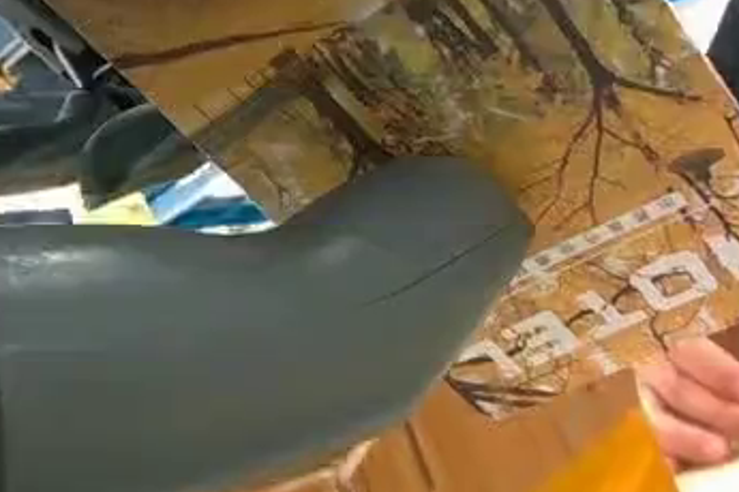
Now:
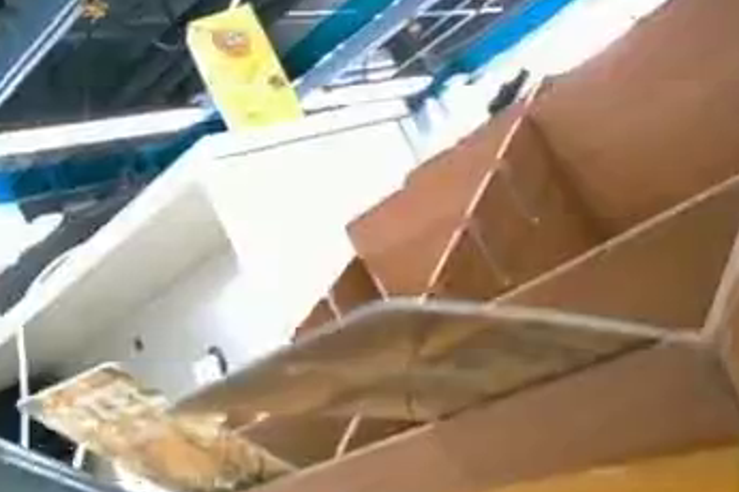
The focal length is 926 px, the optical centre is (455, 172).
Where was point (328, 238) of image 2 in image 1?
hidden
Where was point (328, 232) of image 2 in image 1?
hidden
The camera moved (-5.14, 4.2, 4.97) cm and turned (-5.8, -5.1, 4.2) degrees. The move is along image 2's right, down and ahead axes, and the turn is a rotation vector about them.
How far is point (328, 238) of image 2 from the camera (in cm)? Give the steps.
Same point in image 1: hidden, so can't triangulate
Estimated depth ≈ 58.8 cm
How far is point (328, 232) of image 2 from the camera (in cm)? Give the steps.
Same point in image 1: hidden, so can't triangulate
Estimated depth ≈ 59.0 cm
